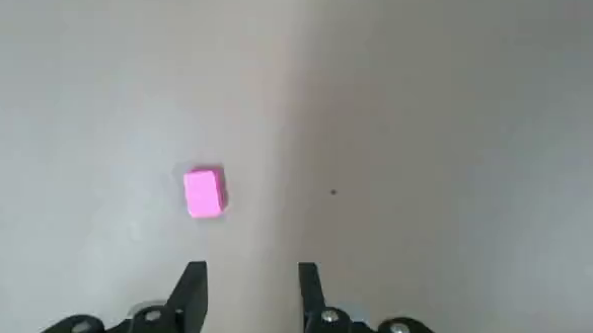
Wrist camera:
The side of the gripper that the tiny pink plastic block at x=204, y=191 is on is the left.
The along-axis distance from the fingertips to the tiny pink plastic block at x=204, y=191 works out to 0.129 m.
